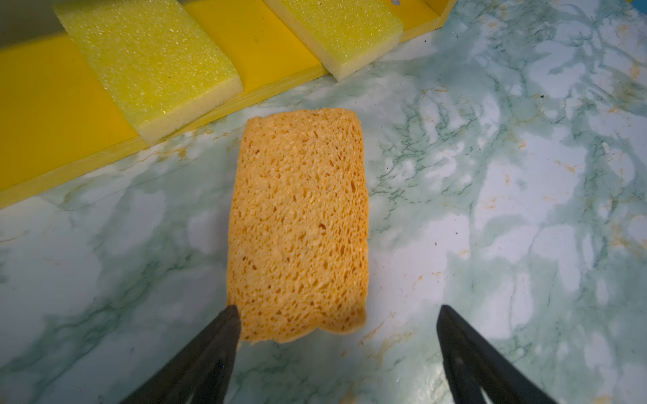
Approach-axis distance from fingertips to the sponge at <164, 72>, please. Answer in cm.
9.7 cm
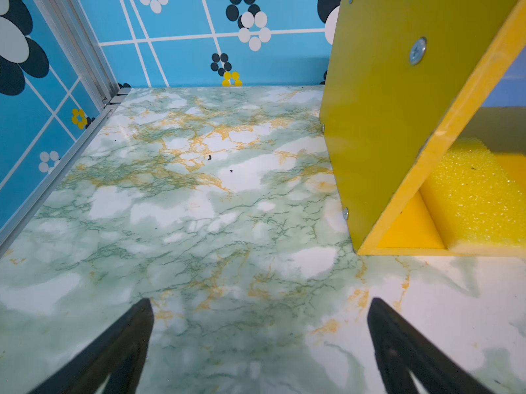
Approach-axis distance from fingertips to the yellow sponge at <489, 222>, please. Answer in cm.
8.0 cm
